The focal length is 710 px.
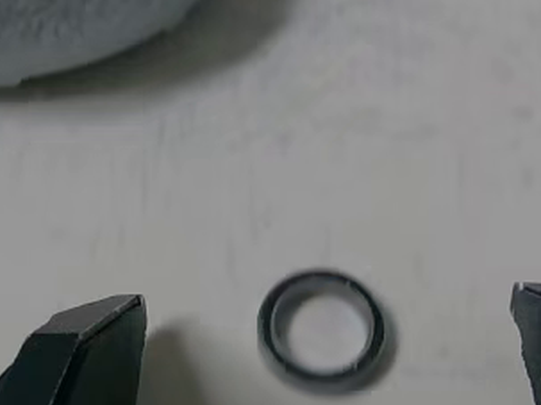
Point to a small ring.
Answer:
(322, 330)

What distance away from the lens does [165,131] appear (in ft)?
0.44

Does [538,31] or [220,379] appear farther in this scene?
[538,31]

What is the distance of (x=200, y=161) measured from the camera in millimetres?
130

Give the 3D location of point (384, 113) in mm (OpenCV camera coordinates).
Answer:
(22, -17, 137)

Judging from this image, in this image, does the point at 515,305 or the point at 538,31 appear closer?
the point at 515,305

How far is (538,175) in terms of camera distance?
0.13 m

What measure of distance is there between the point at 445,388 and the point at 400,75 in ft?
0.21

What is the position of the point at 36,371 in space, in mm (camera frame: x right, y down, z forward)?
(-25, 18, 72)

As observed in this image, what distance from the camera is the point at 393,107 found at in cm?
13.8

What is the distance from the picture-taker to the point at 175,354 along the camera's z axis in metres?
0.11

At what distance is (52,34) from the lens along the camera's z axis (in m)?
0.13

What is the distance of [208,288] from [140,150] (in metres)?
0.03

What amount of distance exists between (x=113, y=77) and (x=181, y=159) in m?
0.03

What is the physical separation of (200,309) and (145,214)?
0.83 inches

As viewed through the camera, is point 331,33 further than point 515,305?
Yes

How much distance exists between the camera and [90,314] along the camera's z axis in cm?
8.9

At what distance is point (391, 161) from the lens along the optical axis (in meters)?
0.13
